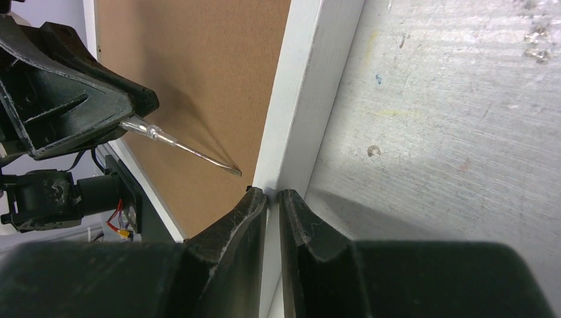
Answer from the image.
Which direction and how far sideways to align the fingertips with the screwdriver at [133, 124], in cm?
9.8 centimeters left
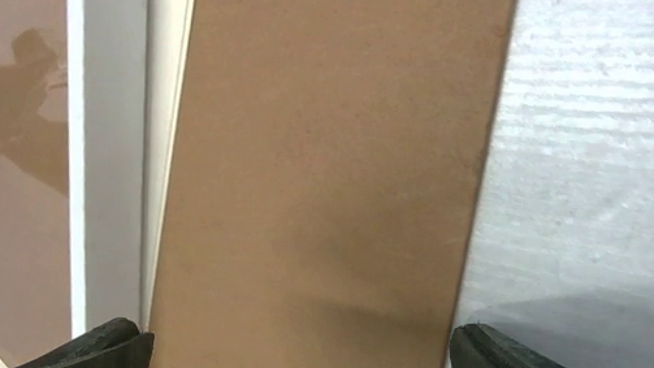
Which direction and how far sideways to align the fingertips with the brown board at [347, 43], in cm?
1.4 centimeters right
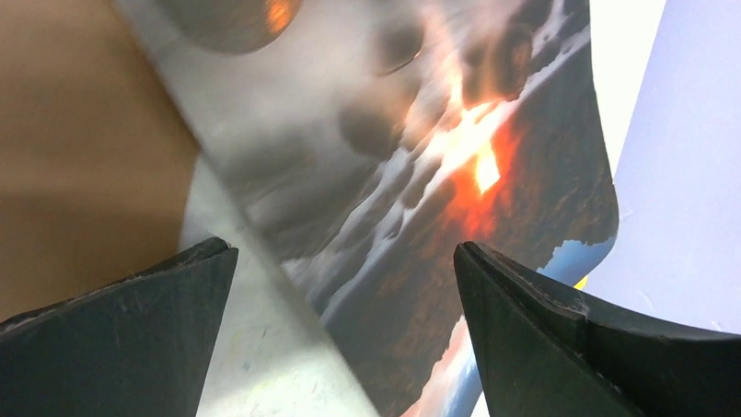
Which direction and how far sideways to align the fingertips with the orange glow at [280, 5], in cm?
2.2 centimeters left
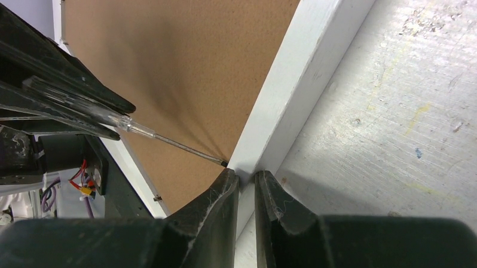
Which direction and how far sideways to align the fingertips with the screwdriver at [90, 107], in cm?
9.7 centimeters left
